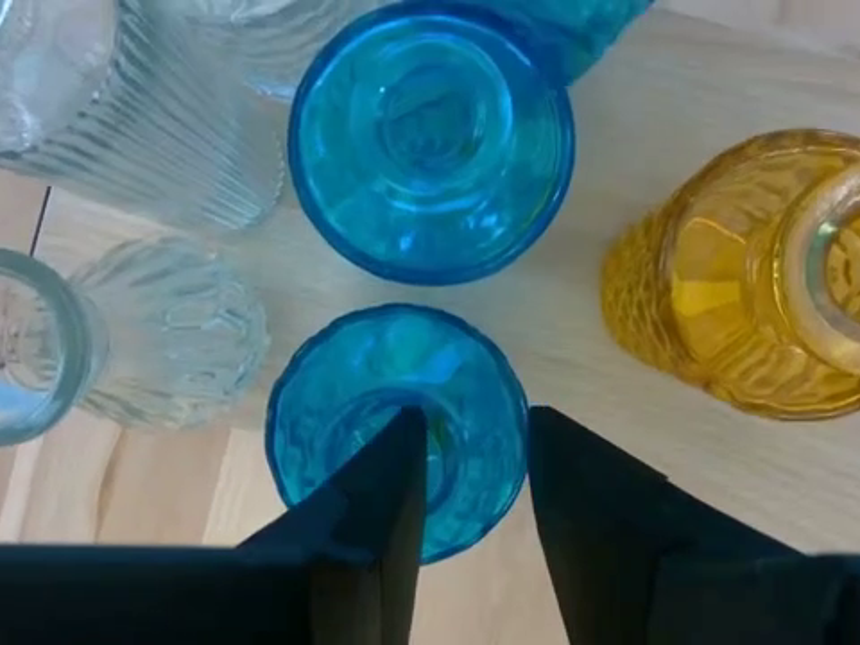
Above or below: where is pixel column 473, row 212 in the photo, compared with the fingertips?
In the photo, pixel column 473, row 212 is above the fingertips.
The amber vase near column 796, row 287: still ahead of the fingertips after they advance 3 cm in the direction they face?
No
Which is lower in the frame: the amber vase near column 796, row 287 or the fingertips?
The fingertips are lower in the frame.
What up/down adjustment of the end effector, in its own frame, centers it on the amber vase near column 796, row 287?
Shift 2.3 cm up.
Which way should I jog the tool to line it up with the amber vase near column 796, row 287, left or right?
Pretty sure it's right.
